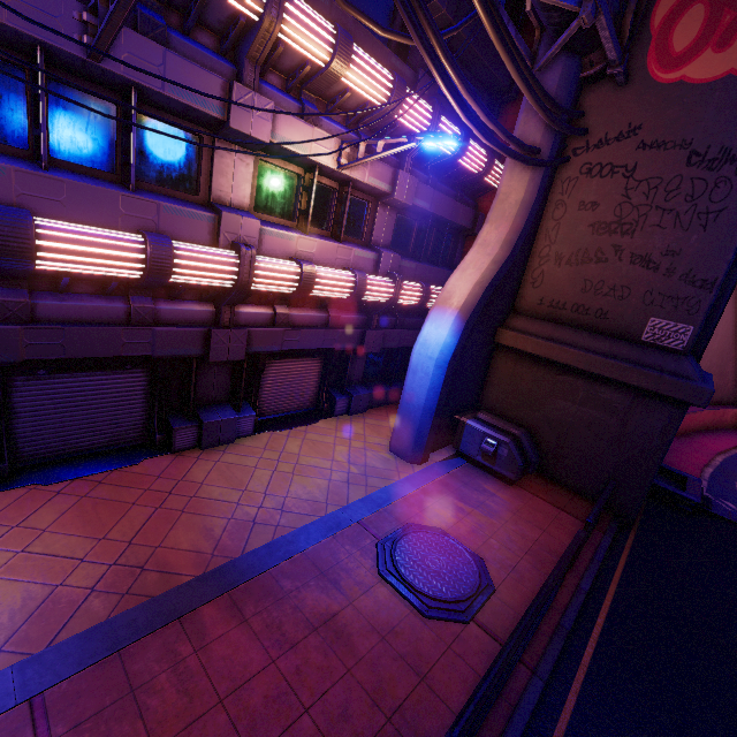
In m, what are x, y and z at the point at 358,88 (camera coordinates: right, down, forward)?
(-0.22, -6.37, 8.37)

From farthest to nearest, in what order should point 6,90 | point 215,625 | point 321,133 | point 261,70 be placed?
point 321,133 > point 261,70 > point 6,90 > point 215,625

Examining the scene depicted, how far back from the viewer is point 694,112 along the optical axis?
8750 mm

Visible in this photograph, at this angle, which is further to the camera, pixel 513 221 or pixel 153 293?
pixel 513 221

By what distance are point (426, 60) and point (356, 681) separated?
896cm

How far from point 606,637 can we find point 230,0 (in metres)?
12.6

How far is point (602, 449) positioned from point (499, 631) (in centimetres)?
644

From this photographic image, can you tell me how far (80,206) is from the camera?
592 cm

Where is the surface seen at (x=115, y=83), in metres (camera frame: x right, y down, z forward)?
(-4.08, -4.60, 5.94)

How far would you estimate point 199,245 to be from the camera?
23.2ft

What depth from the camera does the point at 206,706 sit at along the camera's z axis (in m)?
4.17

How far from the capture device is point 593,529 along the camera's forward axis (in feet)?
29.6

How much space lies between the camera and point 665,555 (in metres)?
8.99

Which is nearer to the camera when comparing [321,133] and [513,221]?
[321,133]

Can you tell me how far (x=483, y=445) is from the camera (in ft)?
34.1

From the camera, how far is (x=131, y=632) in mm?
4719

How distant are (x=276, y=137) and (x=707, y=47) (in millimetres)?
10139

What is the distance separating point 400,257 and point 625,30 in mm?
7343

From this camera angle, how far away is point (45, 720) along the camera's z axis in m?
3.79

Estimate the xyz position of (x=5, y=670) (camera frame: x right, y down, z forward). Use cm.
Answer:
(-403, 335, 409)

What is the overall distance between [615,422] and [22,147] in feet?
44.7

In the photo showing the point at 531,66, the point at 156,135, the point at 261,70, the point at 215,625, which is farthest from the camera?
the point at 531,66

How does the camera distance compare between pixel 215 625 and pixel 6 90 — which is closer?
pixel 215 625
